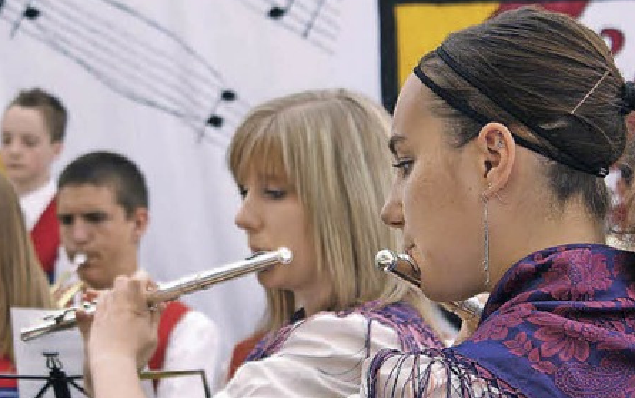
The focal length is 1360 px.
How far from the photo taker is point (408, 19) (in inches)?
169

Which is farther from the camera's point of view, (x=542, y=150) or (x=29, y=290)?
(x=29, y=290)

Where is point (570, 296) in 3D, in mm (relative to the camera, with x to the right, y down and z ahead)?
(266, 102, 1431)

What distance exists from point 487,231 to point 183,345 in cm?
254

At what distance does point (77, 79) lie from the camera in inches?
177

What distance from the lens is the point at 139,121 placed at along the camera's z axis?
4.44m

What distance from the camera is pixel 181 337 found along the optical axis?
3990mm

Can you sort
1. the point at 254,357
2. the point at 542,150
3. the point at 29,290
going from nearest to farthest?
1. the point at 542,150
2. the point at 254,357
3. the point at 29,290

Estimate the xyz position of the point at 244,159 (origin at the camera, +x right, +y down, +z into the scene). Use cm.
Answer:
(-14, -8, 258)

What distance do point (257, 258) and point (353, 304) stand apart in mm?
196

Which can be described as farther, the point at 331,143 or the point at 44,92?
the point at 44,92

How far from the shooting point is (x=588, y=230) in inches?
60.7

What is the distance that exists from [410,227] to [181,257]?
2897 millimetres

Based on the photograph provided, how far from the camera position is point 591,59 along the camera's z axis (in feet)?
5.06

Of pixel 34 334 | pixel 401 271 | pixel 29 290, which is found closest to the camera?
pixel 401 271

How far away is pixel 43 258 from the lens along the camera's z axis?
15.0ft

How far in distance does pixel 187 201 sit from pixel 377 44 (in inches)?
31.2

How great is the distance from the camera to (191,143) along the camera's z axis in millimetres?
4407

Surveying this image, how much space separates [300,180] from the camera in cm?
251

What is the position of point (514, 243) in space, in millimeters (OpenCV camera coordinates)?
(220, 50, 1521)

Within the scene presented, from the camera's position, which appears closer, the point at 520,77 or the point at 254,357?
the point at 520,77

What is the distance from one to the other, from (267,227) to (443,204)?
1.01 m

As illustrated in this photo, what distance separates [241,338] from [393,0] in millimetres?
1182
